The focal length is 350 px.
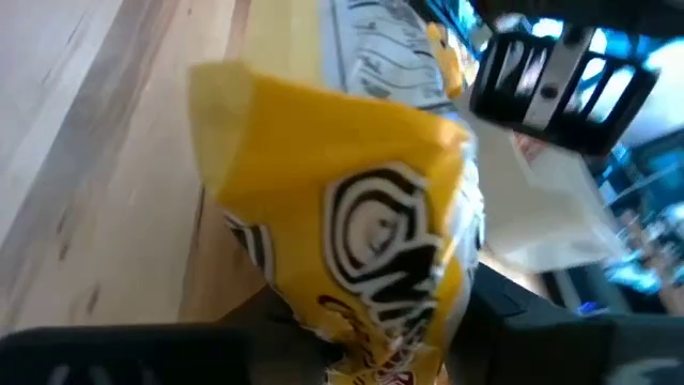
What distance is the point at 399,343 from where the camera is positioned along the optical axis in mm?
65

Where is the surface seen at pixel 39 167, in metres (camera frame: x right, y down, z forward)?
(-0.088, -0.008, 0.098)

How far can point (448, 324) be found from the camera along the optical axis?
2.64 inches

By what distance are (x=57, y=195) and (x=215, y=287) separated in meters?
0.053

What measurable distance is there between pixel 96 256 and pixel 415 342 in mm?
91

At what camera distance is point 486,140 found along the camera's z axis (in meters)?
0.317

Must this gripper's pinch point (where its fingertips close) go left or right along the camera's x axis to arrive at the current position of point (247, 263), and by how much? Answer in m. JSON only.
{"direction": "left", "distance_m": 0.049}

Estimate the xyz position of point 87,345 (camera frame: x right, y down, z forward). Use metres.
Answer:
(-0.027, 0.015, 0.035)

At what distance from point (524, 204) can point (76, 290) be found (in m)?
0.278

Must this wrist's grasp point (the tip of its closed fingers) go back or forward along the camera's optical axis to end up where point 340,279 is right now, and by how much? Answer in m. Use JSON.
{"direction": "back", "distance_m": 0.050}

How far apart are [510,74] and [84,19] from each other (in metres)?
0.172

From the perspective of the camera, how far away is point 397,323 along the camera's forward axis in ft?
0.203

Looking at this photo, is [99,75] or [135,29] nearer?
[99,75]

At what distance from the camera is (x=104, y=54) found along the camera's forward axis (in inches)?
5.06

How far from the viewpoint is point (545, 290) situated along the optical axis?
0.362 metres

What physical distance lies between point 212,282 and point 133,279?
0.96 inches

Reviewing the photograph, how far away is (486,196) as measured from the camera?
0.302m

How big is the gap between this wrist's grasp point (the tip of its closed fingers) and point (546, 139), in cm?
9.6

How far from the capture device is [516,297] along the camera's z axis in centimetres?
6.7

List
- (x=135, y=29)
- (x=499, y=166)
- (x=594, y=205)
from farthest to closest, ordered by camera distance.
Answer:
(x=594, y=205) > (x=499, y=166) > (x=135, y=29)

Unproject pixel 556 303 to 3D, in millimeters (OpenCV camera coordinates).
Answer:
(212, 111, 352)

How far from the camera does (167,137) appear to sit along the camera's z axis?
0.433 ft

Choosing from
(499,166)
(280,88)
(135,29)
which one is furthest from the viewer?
(499,166)

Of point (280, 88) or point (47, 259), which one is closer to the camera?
point (280, 88)

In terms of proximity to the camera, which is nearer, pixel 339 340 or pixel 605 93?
pixel 339 340

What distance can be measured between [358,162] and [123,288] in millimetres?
88

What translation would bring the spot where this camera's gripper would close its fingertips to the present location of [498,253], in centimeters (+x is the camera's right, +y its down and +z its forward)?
(11.7, 3.2, 18.5)
